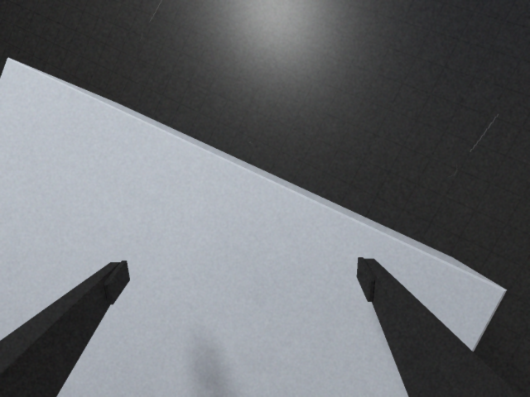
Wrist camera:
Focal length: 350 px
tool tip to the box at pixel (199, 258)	3.8 cm
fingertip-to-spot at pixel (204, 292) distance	3.9 cm
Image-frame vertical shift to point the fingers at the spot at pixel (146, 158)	up
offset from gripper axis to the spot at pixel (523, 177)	right: 14.6 cm; up: 1.0 cm
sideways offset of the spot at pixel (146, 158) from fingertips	left: 4.7 cm
